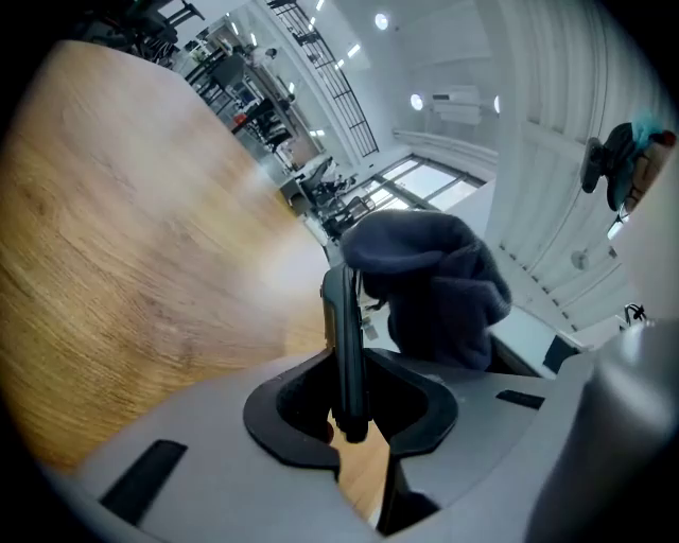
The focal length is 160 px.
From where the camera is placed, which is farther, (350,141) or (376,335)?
(350,141)

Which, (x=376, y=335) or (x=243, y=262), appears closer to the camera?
(x=243, y=262)

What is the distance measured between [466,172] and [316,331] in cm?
565.3

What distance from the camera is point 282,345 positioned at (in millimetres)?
193

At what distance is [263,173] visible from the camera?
0.58 m

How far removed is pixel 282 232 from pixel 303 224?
1.046ft

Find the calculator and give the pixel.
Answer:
[344,335]

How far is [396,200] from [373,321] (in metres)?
3.45

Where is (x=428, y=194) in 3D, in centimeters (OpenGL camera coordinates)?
(227.5, 203.6, -384.0)

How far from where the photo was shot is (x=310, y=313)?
0.32m

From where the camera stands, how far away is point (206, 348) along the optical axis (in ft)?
0.34

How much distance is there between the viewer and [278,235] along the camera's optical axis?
391 millimetres

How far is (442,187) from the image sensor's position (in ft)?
12.27

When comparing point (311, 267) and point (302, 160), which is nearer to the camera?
point (311, 267)

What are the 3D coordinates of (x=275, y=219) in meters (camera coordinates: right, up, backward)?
(-0.201, 0.148, -0.437)

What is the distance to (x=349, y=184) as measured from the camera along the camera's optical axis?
17.479 ft

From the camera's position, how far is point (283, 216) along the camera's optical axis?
0.52m

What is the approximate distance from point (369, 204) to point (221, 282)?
2.58 meters
